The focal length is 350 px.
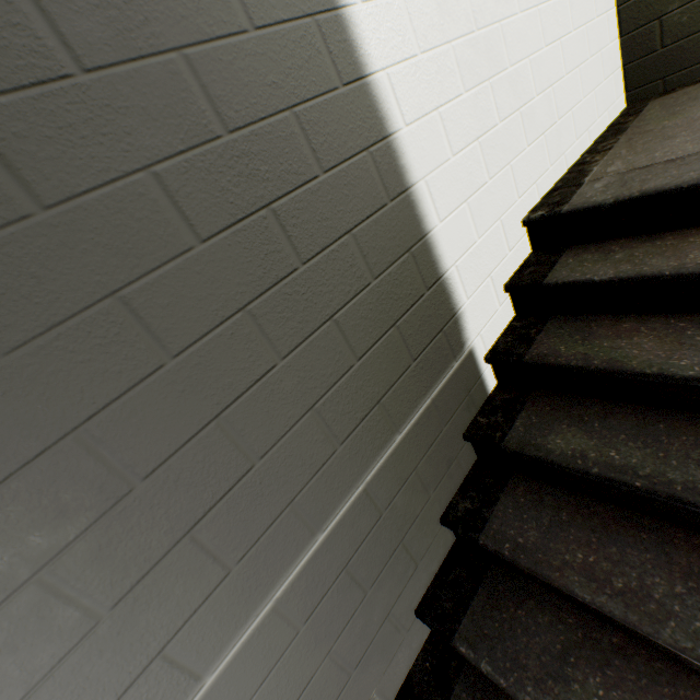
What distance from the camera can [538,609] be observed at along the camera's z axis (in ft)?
3.84

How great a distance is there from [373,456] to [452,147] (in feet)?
3.79

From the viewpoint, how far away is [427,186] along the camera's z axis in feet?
4.02

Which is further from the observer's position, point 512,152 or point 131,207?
point 512,152

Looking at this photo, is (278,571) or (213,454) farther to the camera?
(278,571)

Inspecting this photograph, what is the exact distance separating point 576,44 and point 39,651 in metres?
3.15

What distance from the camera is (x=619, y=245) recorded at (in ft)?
4.66

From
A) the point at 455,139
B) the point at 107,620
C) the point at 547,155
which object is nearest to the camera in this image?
the point at 107,620

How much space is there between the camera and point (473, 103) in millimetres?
1363

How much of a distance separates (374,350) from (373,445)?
0.31m

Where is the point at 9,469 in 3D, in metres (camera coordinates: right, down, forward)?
(-0.58, 0.21, 0.60)

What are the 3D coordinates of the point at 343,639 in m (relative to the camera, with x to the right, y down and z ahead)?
(-0.02, 0.93, 1.12)

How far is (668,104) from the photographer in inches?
81.2

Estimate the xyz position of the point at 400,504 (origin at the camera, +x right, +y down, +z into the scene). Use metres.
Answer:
(0.18, 0.55, 1.25)

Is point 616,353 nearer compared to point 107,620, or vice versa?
point 107,620

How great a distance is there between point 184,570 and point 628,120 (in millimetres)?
3170

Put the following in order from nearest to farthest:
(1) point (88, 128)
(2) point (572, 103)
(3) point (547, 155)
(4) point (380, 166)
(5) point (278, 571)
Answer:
(1) point (88, 128)
(5) point (278, 571)
(4) point (380, 166)
(3) point (547, 155)
(2) point (572, 103)

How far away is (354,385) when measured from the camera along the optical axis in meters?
1.08

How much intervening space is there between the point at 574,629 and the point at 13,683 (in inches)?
55.5

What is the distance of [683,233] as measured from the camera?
1.29 m

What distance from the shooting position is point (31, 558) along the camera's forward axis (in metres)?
0.63

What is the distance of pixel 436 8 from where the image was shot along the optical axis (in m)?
1.20

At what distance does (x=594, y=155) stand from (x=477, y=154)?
1025 millimetres
